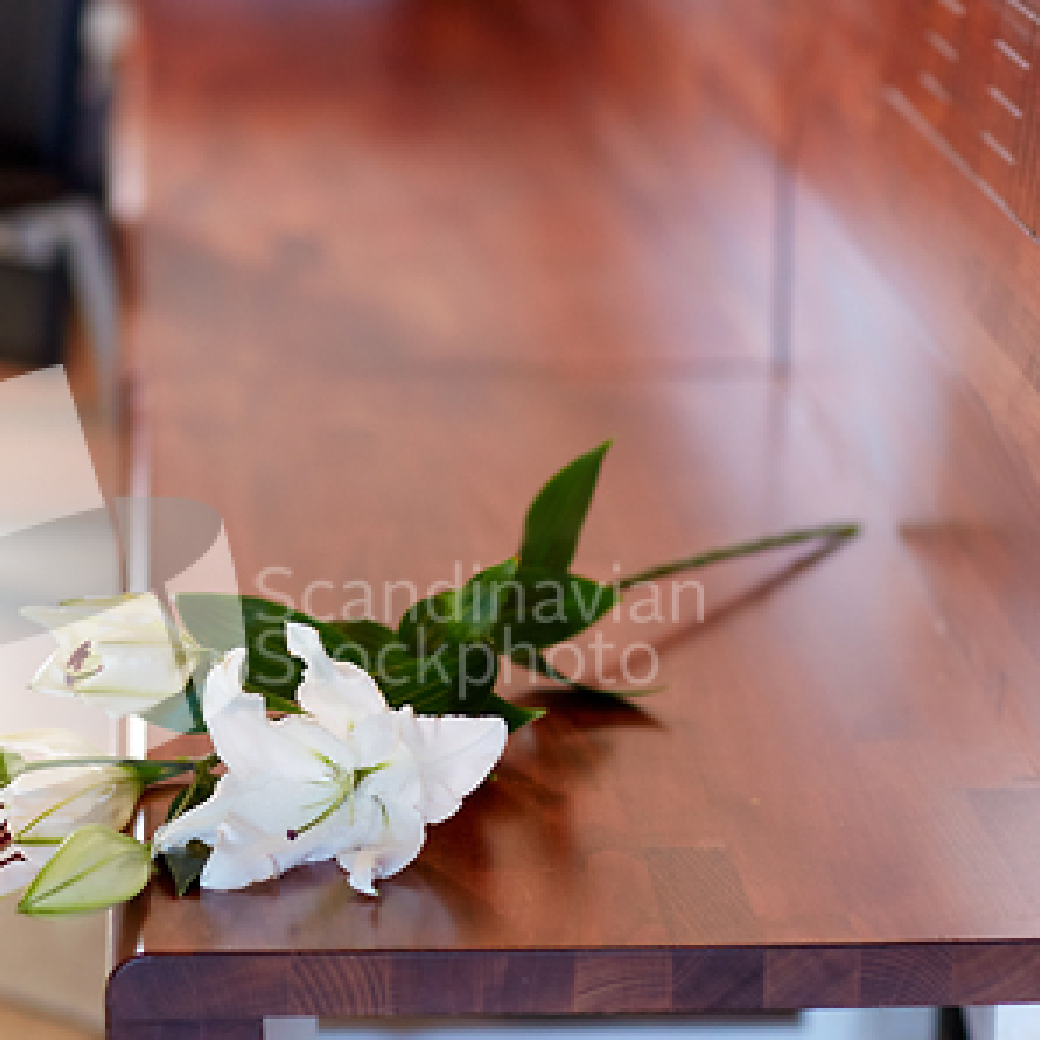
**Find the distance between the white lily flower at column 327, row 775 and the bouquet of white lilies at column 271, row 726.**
0.1 feet

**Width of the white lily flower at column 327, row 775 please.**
0.5 feet

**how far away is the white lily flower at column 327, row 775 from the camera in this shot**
4.6 feet

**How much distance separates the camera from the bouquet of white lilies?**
4.6 feet

